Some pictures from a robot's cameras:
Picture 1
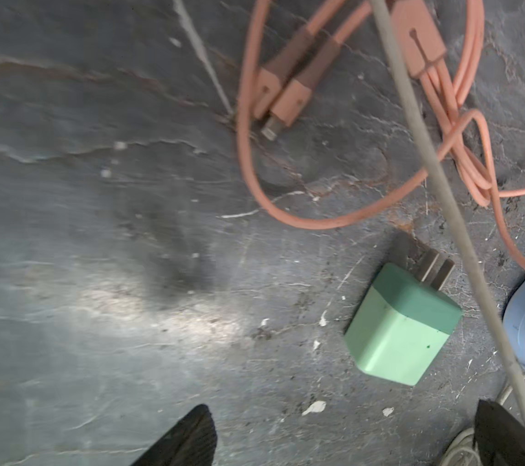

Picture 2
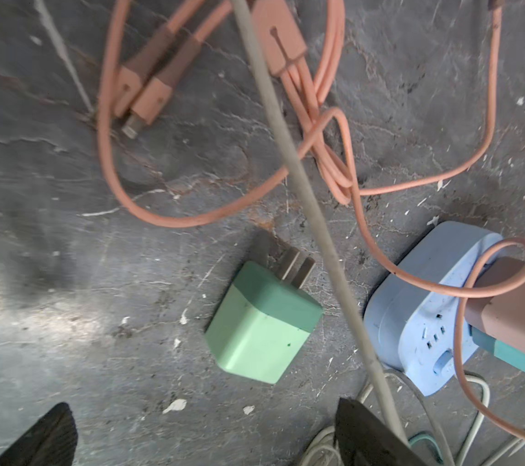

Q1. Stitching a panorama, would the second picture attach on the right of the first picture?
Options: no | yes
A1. yes

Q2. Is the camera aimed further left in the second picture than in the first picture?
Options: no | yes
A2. no

